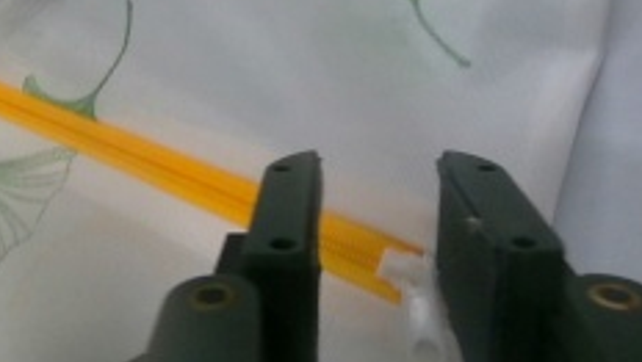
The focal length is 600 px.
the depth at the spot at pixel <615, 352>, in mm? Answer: 60 mm
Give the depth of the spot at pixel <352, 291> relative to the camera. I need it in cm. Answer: 13.7 cm
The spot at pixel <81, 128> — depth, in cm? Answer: 19.3 cm
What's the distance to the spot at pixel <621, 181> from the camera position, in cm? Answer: 13.6 cm
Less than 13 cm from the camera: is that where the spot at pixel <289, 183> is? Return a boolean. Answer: true
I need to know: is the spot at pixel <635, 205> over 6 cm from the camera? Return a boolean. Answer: true
